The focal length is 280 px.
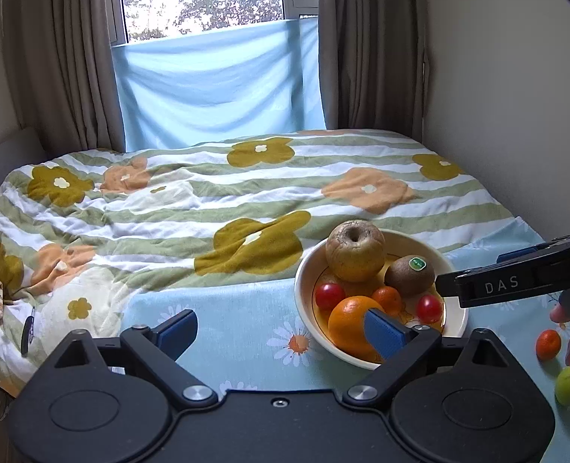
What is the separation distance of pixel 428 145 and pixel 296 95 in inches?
30.32

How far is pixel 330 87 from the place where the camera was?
4.237 feet

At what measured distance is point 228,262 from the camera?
23.98 inches

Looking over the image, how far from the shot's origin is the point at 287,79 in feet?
4.452

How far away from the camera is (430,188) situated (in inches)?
32.84

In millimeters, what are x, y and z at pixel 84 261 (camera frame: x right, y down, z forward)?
(-587, 77, 662)

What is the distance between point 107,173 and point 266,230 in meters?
0.861

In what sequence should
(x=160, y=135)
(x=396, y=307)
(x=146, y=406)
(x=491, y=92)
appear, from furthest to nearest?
(x=160, y=135), (x=491, y=92), (x=396, y=307), (x=146, y=406)

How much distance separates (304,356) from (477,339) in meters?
0.209

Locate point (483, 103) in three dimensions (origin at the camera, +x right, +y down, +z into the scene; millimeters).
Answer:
(813, -543, 847)

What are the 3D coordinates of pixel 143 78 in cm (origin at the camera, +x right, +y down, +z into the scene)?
(-74.8, -83.1, 119.4)

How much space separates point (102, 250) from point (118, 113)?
94.1 centimetres

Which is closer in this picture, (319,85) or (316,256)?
(316,256)

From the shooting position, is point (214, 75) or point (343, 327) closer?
point (343, 327)

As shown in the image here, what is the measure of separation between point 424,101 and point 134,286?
1528 millimetres

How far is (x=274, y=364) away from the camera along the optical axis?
25.7 cm

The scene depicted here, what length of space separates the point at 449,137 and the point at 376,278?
118.9 cm

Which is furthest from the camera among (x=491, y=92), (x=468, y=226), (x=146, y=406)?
(x=491, y=92)

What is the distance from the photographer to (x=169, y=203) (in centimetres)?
85.8

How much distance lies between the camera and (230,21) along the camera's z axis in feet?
3.709

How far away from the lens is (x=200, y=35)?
112.7 cm

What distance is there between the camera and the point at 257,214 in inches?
30.70

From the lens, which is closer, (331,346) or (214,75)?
(331,346)
